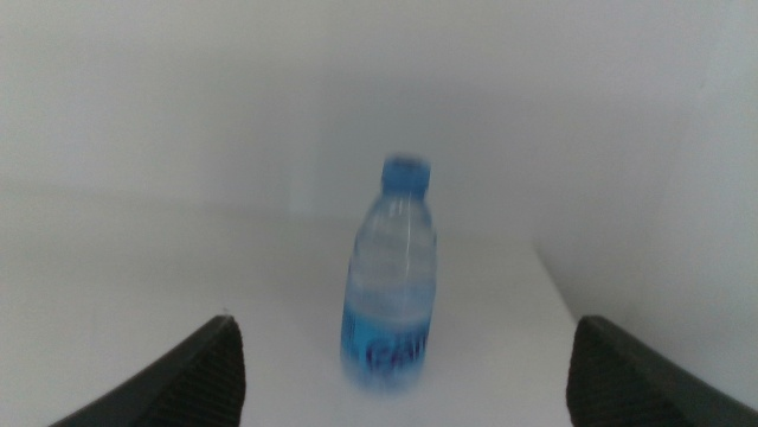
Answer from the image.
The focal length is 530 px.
Q: Hey, is the hand aimed at the bottle to within about 2 in? (yes/no)
A: No
Q: Depth to the bottle, please. (Unit: inches)
A: 14.0 in
